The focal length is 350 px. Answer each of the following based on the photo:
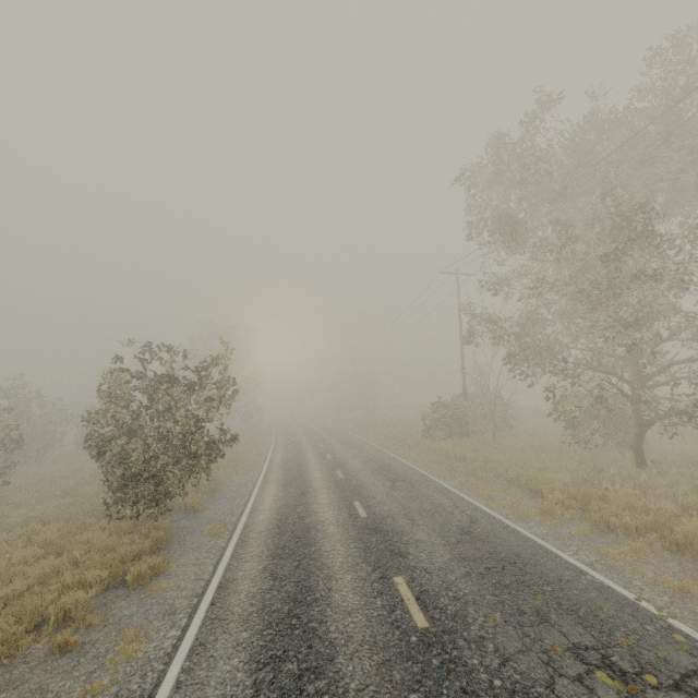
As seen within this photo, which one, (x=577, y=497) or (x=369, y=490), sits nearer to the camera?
(x=577, y=497)

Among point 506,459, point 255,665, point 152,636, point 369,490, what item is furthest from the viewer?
point 506,459

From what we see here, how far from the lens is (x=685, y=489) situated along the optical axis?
10484mm

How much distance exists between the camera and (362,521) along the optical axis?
9.73 metres

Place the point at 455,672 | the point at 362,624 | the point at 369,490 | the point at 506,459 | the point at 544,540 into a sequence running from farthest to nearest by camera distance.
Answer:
the point at 506,459
the point at 369,490
the point at 544,540
the point at 362,624
the point at 455,672

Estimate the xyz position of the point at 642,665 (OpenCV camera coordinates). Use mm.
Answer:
(3658, 3943, 4344)

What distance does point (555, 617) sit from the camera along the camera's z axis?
5312 millimetres

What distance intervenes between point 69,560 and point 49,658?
12.8 ft

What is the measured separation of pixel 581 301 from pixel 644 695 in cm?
976

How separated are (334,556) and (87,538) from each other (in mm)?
7993

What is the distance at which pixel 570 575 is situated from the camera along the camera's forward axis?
653cm

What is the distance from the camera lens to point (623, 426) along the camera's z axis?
52.9ft

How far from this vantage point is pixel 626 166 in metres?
11.2

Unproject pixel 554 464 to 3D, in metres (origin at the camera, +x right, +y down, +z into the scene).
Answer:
(8.69, 4.86, 14.75)

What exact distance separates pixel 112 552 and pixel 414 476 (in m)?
10.6

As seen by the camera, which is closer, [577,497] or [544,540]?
[544,540]

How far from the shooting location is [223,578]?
7.41m

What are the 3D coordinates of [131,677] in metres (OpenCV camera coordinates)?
(-3.15, 4.77, 5.06)

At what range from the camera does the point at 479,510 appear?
1023 cm

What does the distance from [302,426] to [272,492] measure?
28.9m

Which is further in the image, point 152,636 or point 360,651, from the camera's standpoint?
point 152,636

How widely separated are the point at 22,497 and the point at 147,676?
1557 centimetres

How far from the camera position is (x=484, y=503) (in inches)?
442
